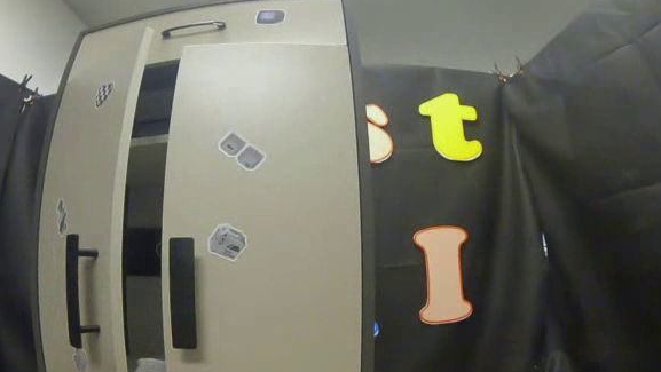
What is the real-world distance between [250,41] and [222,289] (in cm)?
44.3

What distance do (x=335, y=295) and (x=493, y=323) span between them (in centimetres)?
80.6

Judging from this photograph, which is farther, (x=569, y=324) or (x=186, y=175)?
(x=569, y=324)

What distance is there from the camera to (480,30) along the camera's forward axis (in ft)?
4.454

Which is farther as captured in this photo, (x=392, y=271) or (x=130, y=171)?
(x=392, y=271)

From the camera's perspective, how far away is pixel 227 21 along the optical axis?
0.575 m

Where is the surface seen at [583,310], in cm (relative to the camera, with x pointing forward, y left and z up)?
(74.5, -69.1, -32.9)

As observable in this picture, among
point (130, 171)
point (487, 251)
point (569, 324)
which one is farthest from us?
point (487, 251)

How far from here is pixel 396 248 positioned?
102.5 centimetres

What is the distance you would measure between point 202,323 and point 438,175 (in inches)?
36.47

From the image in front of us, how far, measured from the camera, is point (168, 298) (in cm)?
32.9

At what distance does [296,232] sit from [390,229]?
0.673 meters

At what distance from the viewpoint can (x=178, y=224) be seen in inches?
14.76

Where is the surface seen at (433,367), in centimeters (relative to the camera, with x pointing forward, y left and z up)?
(91.1, -32.0, -58.6)

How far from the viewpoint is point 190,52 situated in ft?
1.497

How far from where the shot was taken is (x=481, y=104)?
4.031 ft

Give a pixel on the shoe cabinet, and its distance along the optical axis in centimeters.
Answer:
(258,289), 37.9 centimeters

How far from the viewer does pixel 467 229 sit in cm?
105.9
